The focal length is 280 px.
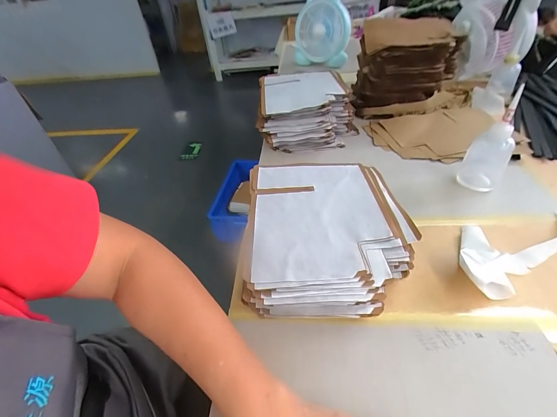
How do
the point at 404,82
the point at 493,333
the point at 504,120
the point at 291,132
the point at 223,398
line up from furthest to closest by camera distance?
the point at 404,82, the point at 291,132, the point at 504,120, the point at 493,333, the point at 223,398

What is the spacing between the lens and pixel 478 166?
19.40 inches

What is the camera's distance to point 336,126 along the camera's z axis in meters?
0.615

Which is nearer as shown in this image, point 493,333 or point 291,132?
point 493,333

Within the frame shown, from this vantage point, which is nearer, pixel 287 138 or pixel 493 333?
pixel 493 333

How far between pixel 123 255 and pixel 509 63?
0.959 metres

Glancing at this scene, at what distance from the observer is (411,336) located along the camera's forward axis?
1.037ft

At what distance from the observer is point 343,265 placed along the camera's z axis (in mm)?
326

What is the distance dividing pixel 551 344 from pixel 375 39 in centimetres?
73.6

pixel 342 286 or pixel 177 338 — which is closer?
pixel 177 338

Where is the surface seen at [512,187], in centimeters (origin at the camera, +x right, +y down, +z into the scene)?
(42.2, -3.8, 49.6)

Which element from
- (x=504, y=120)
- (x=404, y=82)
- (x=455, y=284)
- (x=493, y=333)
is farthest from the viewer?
(x=404, y=82)

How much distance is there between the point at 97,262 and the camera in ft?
0.837

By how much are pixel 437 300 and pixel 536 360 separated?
102mm

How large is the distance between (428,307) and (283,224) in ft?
0.694

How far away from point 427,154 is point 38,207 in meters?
0.640

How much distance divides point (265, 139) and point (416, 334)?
47.9 cm

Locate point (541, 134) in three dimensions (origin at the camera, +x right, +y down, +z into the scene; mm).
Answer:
(567, -159, 593)

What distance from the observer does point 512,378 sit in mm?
281

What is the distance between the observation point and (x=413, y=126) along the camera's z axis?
67.3 centimetres

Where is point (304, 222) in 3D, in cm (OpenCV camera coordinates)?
(3.6, 1.9, 38.3)

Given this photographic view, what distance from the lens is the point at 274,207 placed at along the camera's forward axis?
1.378ft

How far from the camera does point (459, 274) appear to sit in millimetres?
379
